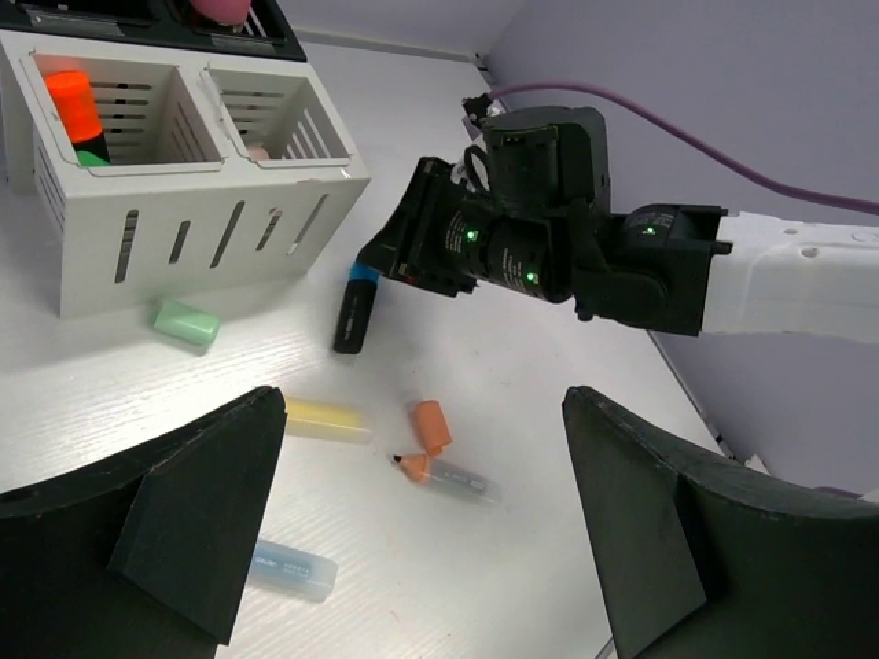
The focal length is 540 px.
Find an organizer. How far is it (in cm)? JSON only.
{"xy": [187, 216], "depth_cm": 31.5}
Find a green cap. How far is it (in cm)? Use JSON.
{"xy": [181, 321], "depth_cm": 37.2}
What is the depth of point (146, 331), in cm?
37.3
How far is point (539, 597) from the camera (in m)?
0.449
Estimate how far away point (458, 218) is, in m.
0.397
